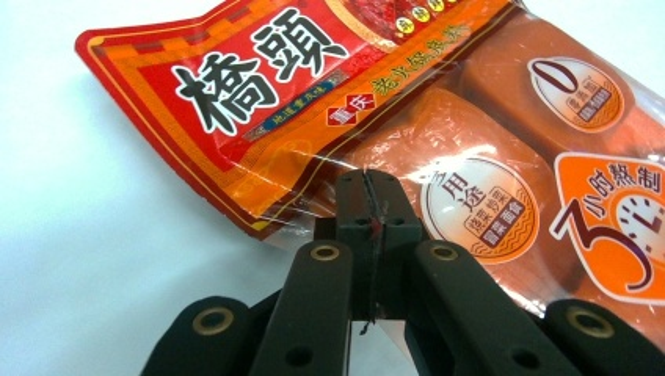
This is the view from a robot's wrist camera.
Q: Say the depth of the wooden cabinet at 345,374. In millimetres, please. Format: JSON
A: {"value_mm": null}
